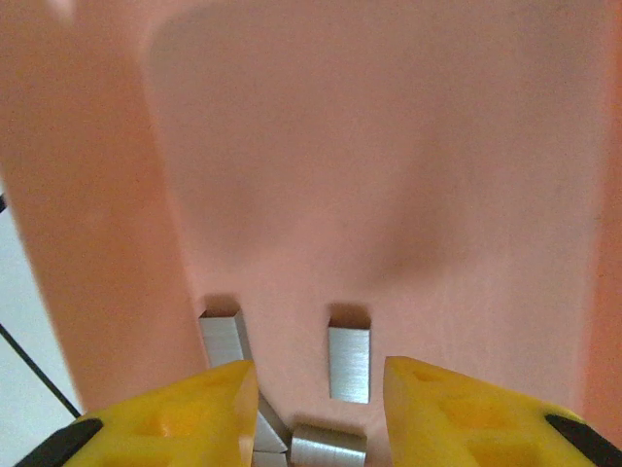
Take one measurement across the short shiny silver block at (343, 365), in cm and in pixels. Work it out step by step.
True size ≈ 1.2 cm
Endpoints: (329, 365), (369, 365)
Size in pixels = 369 - 329 = 40 px
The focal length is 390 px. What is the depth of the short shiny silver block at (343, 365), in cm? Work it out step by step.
Distance = focal length · true size / size in pixels = 390 · 1.2 / 40 = 11.7 cm
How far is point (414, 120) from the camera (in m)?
0.10
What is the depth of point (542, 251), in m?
0.10
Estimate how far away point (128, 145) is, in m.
0.10
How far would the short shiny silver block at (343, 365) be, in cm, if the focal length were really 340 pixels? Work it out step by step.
Distance = focal length · true size / size in pixels = 340 · 1.2 / 40 = 10.2 cm
